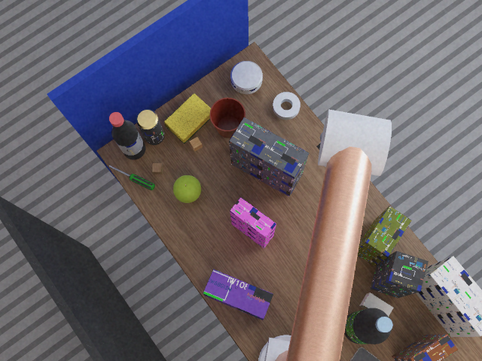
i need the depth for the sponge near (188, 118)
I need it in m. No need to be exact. Depth: 1.6 meters.
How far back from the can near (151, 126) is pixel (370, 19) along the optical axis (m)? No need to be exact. Pixel (370, 19) is 1.1 meters farther back.
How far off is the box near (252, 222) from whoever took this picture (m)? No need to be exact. I'd say 1.4 meters.
